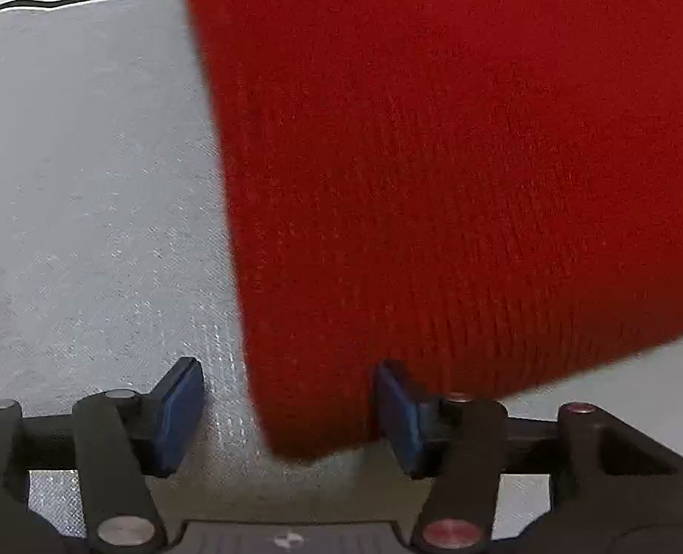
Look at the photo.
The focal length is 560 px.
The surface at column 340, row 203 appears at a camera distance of 18.4 centimeters.
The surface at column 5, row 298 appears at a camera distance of 19.1 centimeters.
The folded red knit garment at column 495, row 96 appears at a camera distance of 20.3 centimeters.
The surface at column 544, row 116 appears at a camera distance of 20.4 centimeters.
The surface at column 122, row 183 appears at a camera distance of 21.4 centimeters.
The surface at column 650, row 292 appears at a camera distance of 19.7 centimeters.
